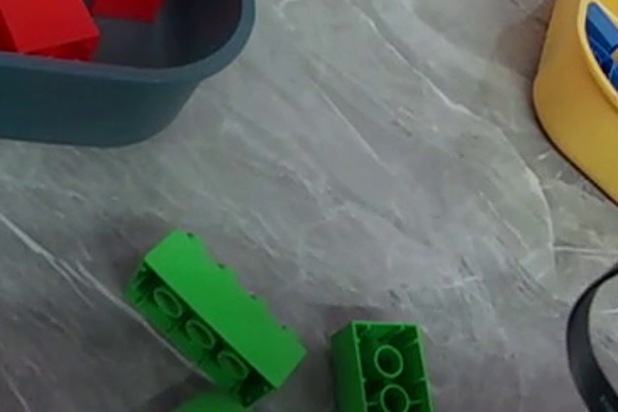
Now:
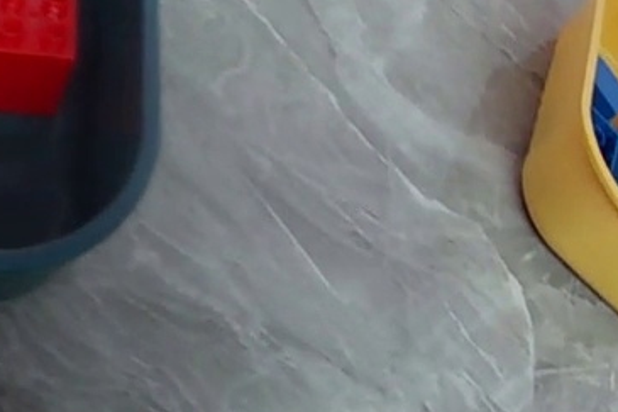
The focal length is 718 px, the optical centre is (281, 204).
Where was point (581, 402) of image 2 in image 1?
[597, 278]
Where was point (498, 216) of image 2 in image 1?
[515, 123]
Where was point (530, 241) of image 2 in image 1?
[544, 145]
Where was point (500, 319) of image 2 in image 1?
[521, 201]
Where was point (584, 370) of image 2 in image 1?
[598, 252]
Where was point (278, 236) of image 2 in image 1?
[335, 119]
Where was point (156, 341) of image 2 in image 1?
[244, 189]
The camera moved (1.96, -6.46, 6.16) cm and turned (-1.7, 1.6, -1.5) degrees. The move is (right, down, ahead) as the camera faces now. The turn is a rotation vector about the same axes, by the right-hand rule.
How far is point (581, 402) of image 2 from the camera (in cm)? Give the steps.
In image 1: (597, 278)
Lens distortion: too large to triangulate
Depth ≈ 33.0 cm
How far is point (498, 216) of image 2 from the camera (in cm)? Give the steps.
In image 1: (515, 123)
Lens distortion: too large to triangulate
Depth ≈ 36.0 cm
